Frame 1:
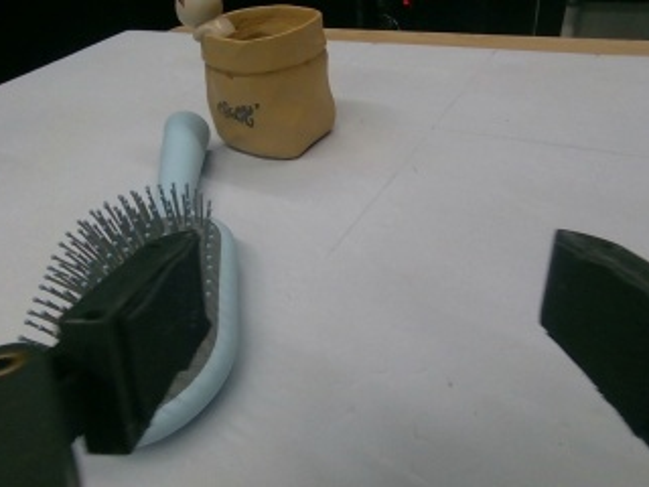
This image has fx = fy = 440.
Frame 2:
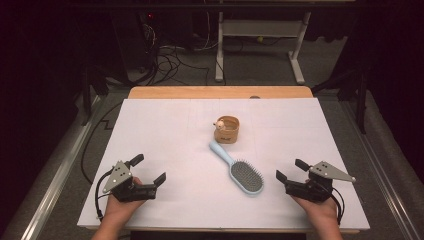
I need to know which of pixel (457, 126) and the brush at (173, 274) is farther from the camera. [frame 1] pixel (457, 126)
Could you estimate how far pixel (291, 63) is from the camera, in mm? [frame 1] 252 mm
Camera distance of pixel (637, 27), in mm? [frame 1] 1308 mm
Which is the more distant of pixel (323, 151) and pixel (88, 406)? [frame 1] pixel (323, 151)
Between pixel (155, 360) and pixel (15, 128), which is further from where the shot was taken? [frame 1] pixel (15, 128)
